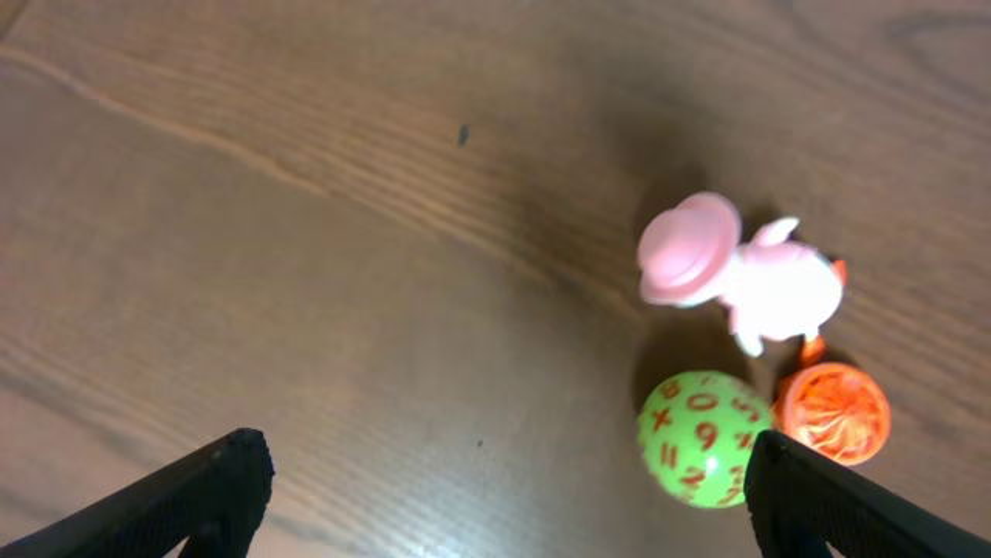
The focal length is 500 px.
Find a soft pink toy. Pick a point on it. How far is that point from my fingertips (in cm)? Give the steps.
Where the fingertips would meet: pixel (492, 457), depth ~ 9.5 cm
Soft pink toy: pixel (768, 278), depth ~ 26.6 cm
Ahead = object depth - fingertip depth = 26.6 - 9.5 = 17.1 cm
Right of the fingertips ~ 14.5 cm
Down from the fingertips ~ -3.4 cm
Distance = sqrt(ahead**2 + right**2 + down**2) = sqrt(17.1**2 + 14.5**2 + (-3.4)**2) = 22.7 cm
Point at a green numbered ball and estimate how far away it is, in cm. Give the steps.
Position in the image: (703, 419)
Edges: (676, 497), (722, 374)
Span in pixels = sqrt((722 - 676)**2 + (497 - 374)**2) = 131 px
Real span ~ 6.3 cm
Depth = focal length * real span / span in pixels = 500 * 6.3 / 131 = 24.0 cm
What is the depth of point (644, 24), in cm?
34.9
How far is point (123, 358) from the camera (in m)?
0.316
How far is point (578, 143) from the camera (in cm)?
33.2
